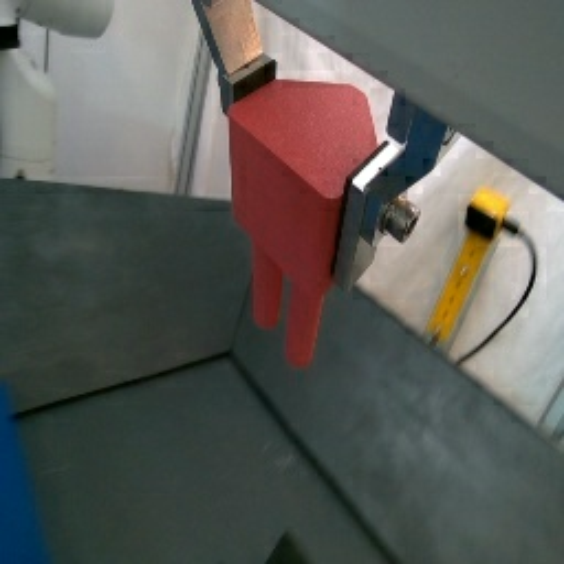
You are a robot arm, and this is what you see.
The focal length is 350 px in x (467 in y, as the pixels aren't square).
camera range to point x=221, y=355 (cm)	58
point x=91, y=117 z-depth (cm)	89
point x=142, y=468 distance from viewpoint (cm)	38
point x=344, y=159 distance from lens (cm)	13
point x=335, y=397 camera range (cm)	50
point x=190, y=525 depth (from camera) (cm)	36
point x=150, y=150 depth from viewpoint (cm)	101
